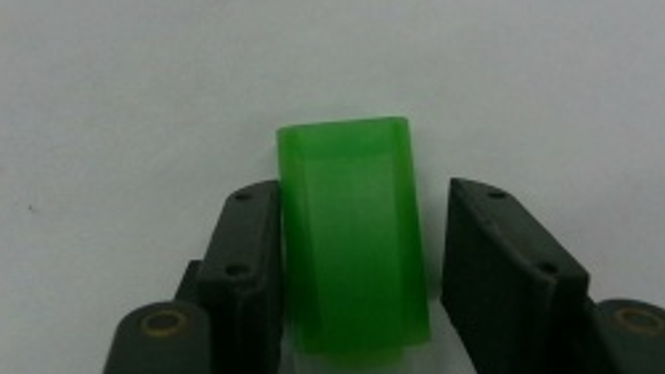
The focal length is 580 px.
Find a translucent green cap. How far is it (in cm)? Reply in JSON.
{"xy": [351, 210], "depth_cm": 8.9}
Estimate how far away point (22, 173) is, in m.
0.115
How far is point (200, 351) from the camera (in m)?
0.060
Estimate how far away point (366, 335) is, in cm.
8.8
